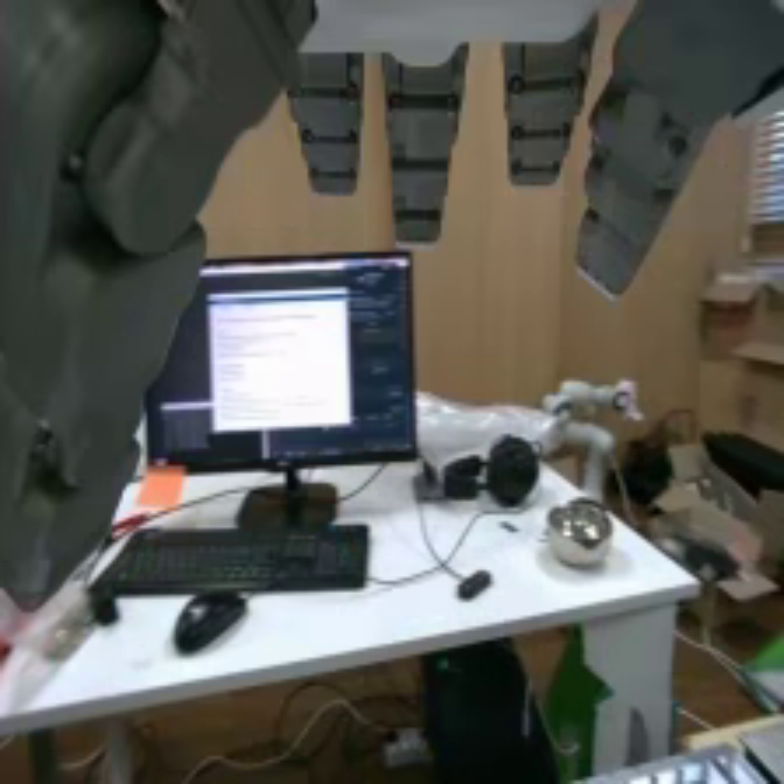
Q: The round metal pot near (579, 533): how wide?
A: 10.5 centimeters
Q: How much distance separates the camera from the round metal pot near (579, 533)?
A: 80.8 centimeters
